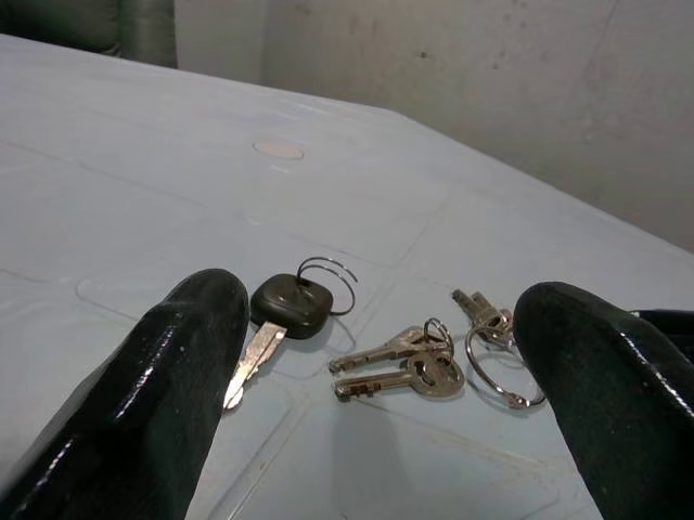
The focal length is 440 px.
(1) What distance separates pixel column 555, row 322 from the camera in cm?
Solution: Approximately 8.7 centimeters.
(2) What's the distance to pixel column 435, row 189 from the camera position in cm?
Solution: Approximately 43.8 centimeters.
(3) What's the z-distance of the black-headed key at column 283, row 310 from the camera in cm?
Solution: Approximately 18.3 centimeters.
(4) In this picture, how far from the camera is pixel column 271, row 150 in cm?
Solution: Approximately 41.6 centimeters.
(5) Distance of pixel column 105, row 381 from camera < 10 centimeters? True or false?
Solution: True.
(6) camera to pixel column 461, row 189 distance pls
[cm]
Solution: Approximately 46.6 centimeters.
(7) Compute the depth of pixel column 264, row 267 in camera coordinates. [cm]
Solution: Approximately 22.5 centimeters.
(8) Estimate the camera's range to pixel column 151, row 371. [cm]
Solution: Approximately 6.3 centimeters.
